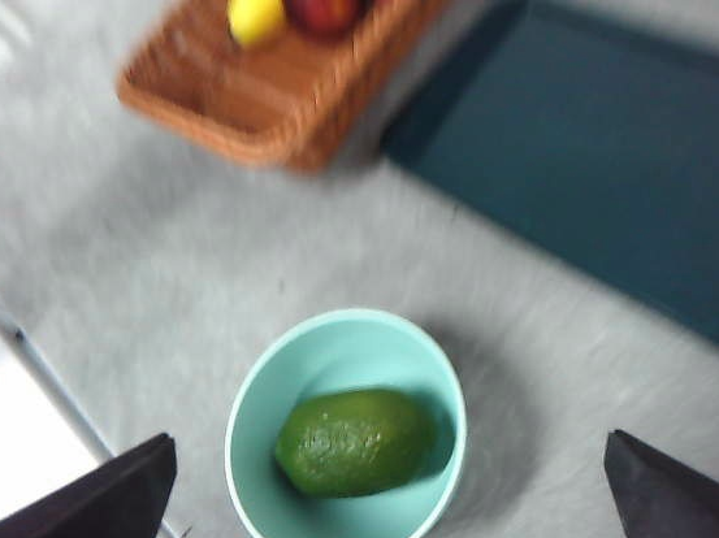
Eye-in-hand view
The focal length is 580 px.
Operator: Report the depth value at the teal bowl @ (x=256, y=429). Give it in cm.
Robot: 29.4 cm
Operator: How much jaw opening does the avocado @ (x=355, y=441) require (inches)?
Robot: 2.0 in
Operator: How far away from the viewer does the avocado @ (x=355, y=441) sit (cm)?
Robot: 26.8 cm
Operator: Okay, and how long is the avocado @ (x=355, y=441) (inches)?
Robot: 3.3 in
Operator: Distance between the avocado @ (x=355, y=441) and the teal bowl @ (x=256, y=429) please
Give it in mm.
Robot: 58 mm
